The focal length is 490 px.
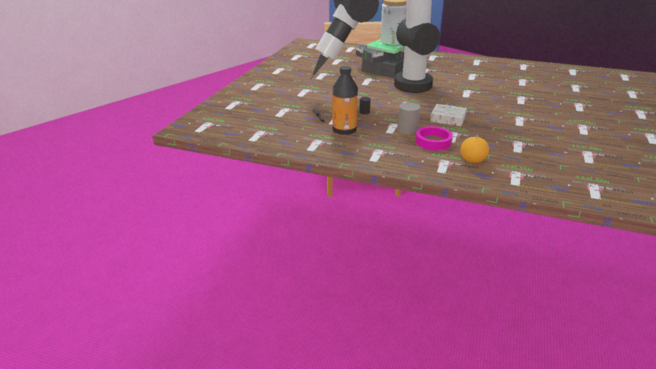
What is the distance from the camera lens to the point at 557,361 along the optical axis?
1809 millimetres

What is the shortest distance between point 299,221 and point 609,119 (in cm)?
152.3

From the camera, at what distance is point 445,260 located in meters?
2.287

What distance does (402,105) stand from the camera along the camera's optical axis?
1347mm

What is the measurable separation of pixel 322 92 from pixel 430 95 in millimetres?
351

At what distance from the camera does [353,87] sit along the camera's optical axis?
50.89 inches

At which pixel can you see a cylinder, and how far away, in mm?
[408,118], 1326 mm

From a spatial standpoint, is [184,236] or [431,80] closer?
[431,80]

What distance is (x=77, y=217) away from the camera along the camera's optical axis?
258.9 centimetres

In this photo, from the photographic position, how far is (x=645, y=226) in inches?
39.81

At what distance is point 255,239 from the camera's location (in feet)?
7.945

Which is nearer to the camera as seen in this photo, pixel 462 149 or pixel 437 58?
pixel 462 149

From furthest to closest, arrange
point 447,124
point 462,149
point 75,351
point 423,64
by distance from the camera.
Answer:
point 75,351, point 423,64, point 447,124, point 462,149

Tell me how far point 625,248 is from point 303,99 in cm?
178.7

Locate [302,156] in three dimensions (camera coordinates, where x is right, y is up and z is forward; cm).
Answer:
(-6.4, 7.1, 124.9)

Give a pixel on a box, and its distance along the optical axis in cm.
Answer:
(448, 115), 139.6 cm

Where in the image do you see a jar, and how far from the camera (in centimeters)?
(392, 20), 170.2 centimeters

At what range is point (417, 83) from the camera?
1.591 meters

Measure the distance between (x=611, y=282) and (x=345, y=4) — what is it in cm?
169.2

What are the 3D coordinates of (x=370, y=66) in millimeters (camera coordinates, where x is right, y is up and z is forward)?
(153, 421, 1759)
